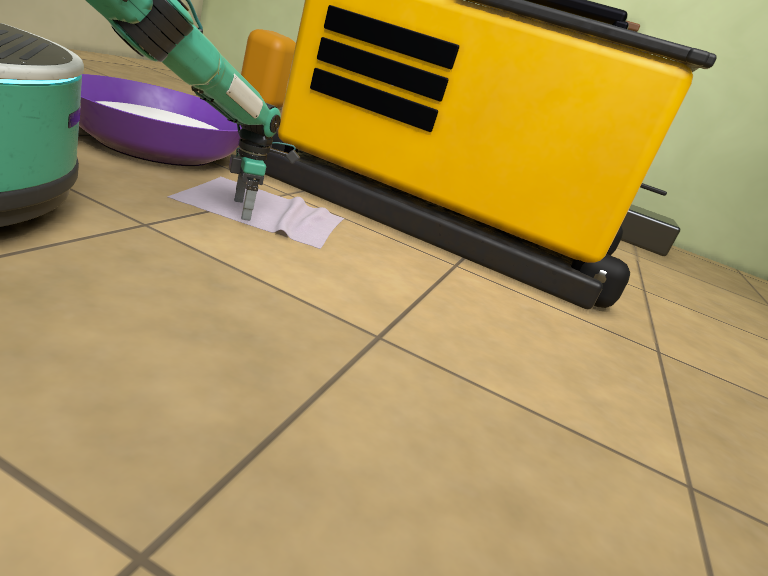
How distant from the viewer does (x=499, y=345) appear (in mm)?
1013

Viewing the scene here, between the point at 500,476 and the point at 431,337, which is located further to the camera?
the point at 431,337

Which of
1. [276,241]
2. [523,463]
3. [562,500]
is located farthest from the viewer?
[276,241]

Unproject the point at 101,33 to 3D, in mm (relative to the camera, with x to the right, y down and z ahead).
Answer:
(-1465, -1319, 2728)

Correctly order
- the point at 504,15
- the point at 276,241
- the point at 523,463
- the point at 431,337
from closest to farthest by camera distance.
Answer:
1. the point at 523,463
2. the point at 431,337
3. the point at 276,241
4. the point at 504,15

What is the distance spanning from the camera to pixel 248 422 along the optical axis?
2.043ft

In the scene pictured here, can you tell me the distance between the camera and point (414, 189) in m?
1.455

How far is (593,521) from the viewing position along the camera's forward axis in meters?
0.645

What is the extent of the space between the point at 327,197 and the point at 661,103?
0.874 m

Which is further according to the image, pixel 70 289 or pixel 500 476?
pixel 70 289

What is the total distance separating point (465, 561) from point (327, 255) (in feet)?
2.467

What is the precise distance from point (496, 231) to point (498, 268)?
0.449ft

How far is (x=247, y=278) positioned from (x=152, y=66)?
8.188ft

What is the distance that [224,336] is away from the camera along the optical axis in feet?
2.519

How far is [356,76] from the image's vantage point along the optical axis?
1.425 m

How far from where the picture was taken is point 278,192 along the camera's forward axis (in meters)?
1.482

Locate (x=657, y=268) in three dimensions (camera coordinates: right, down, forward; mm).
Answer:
(1066, -76, 2051)

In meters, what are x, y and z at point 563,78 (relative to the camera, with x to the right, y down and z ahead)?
(0.423, -0.494, 1.240)

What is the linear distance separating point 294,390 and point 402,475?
18.4 cm

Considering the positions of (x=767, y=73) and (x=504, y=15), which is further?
(x=767, y=73)

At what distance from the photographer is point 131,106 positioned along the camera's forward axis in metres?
1.578

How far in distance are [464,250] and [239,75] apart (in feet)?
2.339

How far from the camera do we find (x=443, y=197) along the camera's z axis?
1.427m
